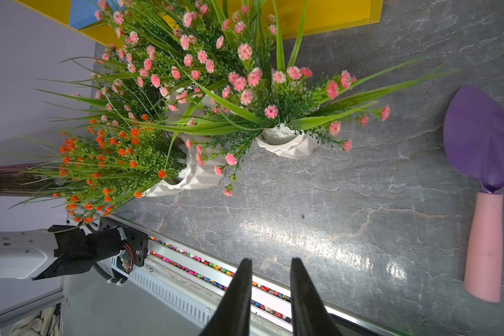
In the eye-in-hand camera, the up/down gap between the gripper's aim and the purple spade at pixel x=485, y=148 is 1.6 cm up.
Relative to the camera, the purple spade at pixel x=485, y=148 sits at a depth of 18.8 cm.
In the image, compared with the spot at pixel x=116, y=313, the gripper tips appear higher.
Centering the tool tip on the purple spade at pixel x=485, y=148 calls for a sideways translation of 21.4 cm right.
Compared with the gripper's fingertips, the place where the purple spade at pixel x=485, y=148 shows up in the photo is higher.
